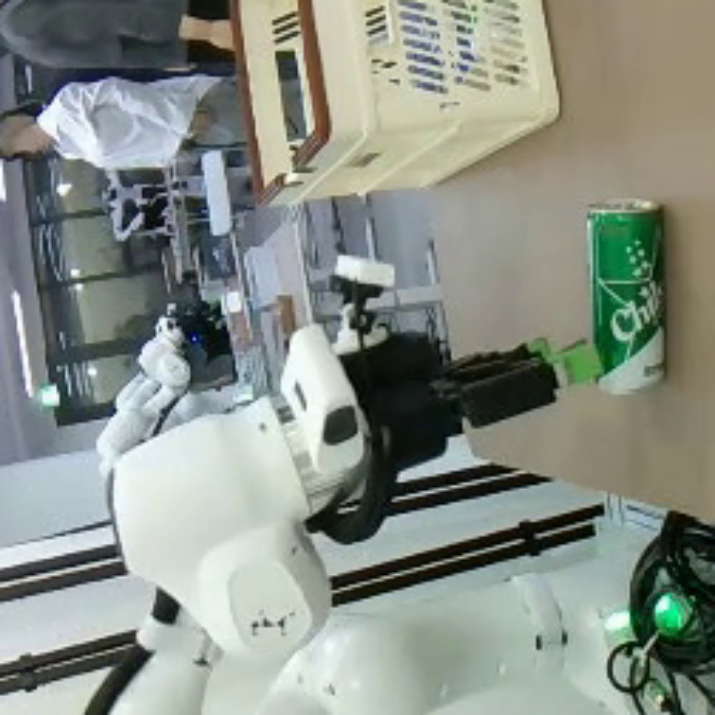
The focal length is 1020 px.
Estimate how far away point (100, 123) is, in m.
3.61
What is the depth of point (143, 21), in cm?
296.4
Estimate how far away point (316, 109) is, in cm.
73.5
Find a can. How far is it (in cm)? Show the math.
Pixel: (628, 293)
Edge pixels: (627, 202), (627, 392)
Size in pixels = 392 − 202 = 190 px
True size ≈ 13.9 cm
Depth = focal length × true size ÷ size in pixels = 1020 × 13.9 ÷ 190 = 74.6 cm
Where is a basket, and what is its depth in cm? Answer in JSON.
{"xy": [418, 12], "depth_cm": 74.5}
